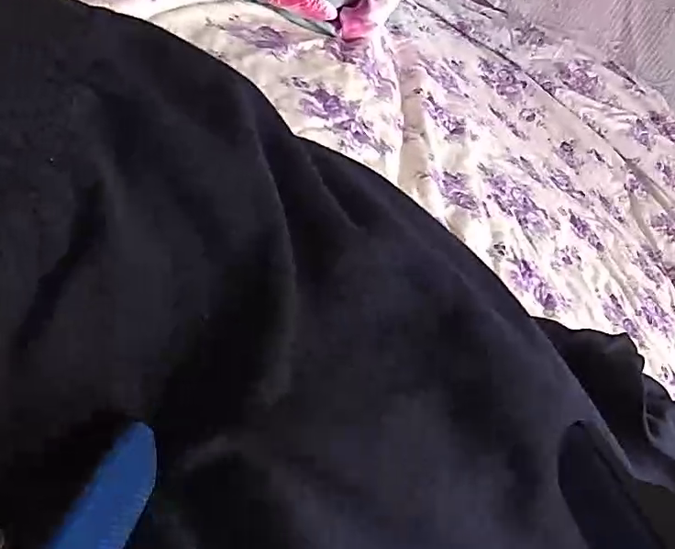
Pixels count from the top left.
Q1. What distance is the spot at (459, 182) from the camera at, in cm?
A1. 35.8 centimetres.

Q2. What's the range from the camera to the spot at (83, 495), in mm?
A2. Estimated at 79 millimetres.

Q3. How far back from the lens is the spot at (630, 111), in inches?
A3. Maybe 26.7 inches.

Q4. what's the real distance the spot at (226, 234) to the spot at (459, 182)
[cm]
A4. I get 25.9 centimetres.

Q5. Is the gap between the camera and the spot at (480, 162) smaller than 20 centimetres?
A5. no

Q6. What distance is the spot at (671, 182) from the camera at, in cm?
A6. Approximately 66.5 centimetres.

